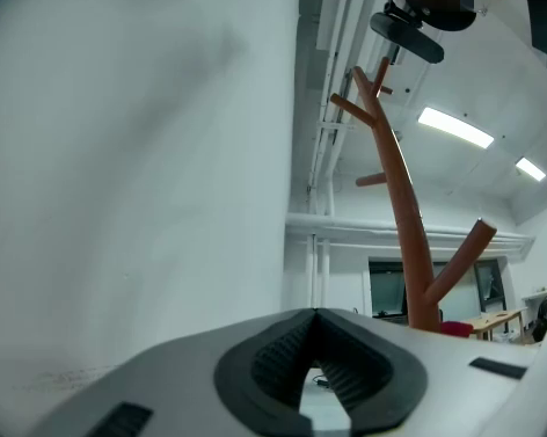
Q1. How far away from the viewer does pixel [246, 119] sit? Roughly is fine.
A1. 15 in

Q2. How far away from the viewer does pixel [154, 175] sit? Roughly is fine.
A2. 6 in

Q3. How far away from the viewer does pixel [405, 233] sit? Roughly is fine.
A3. 6 in

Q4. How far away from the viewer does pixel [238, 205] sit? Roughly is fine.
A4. 17 in

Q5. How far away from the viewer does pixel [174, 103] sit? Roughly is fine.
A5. 6 in

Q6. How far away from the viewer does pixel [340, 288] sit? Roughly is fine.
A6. 74 in

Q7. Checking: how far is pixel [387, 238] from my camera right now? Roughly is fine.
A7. 72 in

